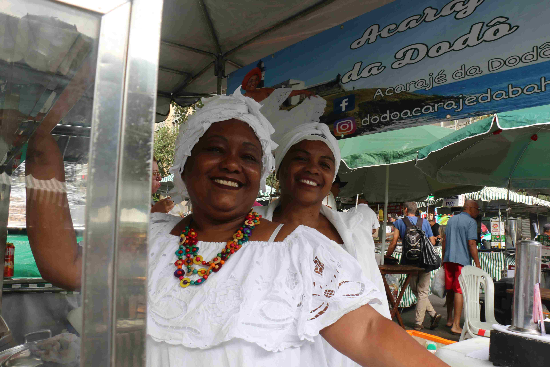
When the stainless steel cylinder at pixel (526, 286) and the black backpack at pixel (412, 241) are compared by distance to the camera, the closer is the stainless steel cylinder.
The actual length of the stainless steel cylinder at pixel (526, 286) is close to one foot.
